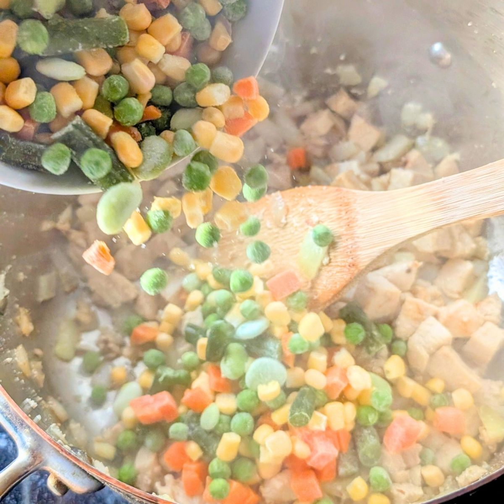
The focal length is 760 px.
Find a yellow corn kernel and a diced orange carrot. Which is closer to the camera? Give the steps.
Yellow corn kernel: at (192, 209), depth ≈ 23.0 cm
Diced orange carrot: at (154, 408), depth ≈ 25.5 cm
Comparison: 23.0 < 25.5
Answer: yellow corn kernel
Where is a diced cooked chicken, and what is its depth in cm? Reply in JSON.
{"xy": [426, 343], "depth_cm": 26.8}
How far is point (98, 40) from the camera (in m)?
0.202
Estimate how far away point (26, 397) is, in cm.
24.2
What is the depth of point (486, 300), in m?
0.278
